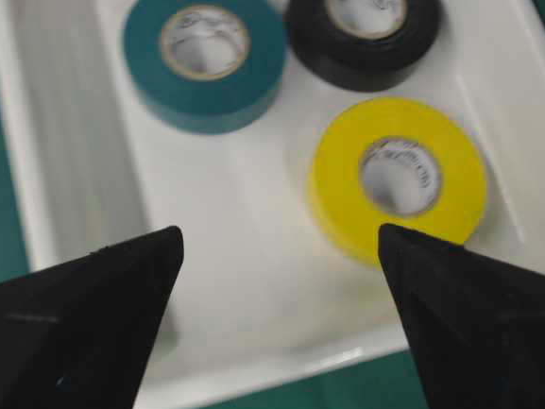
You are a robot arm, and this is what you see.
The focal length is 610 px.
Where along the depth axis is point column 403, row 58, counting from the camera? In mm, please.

About 277 mm

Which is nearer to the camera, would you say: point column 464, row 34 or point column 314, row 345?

Point column 314, row 345

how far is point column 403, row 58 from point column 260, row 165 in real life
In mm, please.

About 81 mm

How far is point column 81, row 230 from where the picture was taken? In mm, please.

About 238 mm

